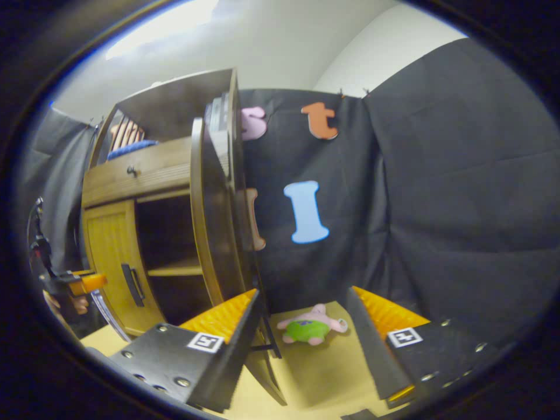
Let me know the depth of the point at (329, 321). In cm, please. Somewhere near 49.2 cm.
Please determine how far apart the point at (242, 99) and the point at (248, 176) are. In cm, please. That's roughly 56.8 cm.
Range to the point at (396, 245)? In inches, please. Roughly 31.2 in.
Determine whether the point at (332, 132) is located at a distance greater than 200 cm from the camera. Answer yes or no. no
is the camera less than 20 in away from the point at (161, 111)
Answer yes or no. no
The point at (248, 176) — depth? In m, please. Approximately 0.831 m.
